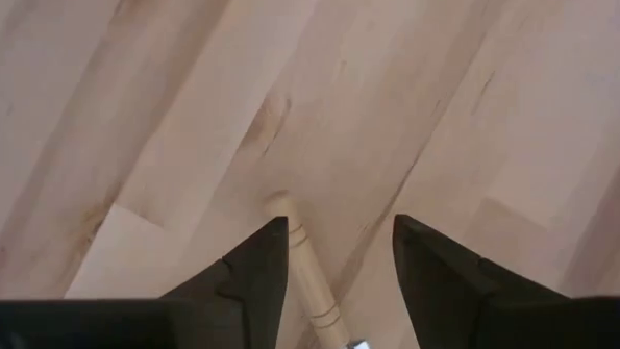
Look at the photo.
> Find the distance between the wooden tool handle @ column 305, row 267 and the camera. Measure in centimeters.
18.4 cm
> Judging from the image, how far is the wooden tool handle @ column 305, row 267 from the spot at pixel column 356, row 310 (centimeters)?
4.4 cm
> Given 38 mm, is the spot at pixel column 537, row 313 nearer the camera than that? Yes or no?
no
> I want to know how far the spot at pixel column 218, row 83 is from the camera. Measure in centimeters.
18.3 cm
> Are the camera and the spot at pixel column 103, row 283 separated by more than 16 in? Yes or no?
no
